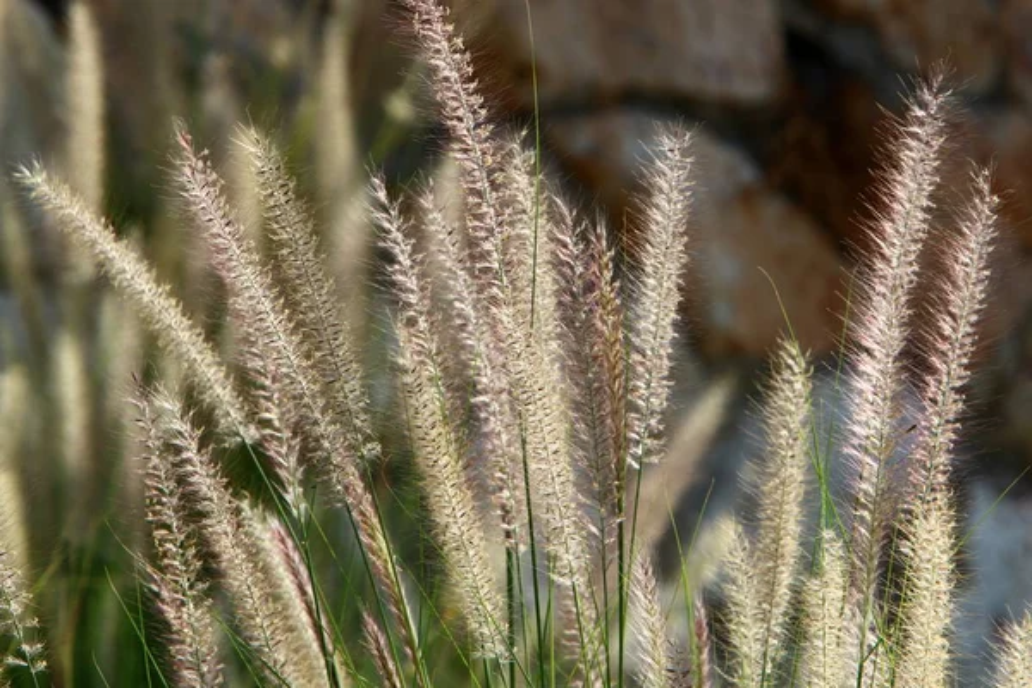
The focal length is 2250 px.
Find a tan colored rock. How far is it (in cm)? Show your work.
Position in the image: (721, 238)
Opposite edges: (587, 117), (831, 334)
Size in pixels = √((831 - 587)² + (334 - 117)²) = 327 px
Real size ≈ 32.0 cm
Distance = focal length · real size / size in pixels = 2250 · 32.0 / 327 = 220.2 cm
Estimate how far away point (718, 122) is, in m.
2.229
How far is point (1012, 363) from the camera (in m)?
2.240
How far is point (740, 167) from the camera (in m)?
2.220
